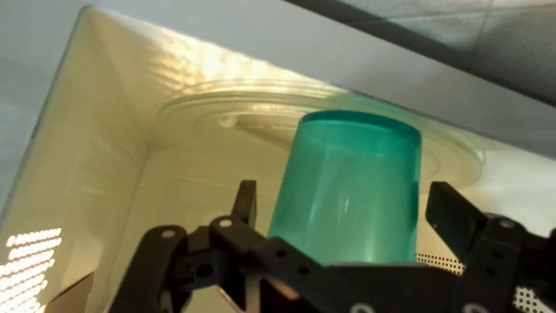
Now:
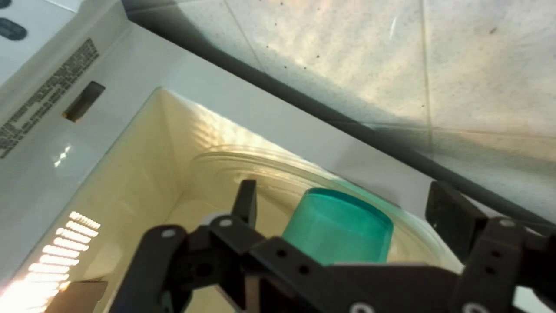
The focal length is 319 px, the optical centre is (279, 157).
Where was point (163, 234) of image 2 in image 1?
on the gripper
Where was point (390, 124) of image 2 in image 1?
[430, 15]
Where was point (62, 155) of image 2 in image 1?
out of view
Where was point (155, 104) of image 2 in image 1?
[87, 37]
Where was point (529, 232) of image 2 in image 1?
on the gripper
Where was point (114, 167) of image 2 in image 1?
[54, 149]
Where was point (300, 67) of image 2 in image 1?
out of view
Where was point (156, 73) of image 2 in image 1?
out of view
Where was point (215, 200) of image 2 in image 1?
[193, 148]
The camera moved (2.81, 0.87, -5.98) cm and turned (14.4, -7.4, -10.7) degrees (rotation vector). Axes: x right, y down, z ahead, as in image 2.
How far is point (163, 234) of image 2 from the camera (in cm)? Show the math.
Match in image 1: it moves with the camera, so can't triangulate
Estimated depth ≈ 10.5 cm
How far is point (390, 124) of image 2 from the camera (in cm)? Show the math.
Match in image 1: (430, 15)
Lens distortion: small
Without the rotation = (430, 15) rotated by (-14.4, 7.4, 10.7) degrees = (489, 129)
Shift in x = 489 − 390 = 99 px
Pixels from centre = 489 − 279 = 210 px
Depth = (focal length × move right − pixels from centre × move ahead) ÷ shift = (319 × 2.81 − 210 × (-5.98)) ÷ 99 = (896.39 − (-1255.8)) ÷ 99 = 2152.19 ÷ 99 = 21.7 cm
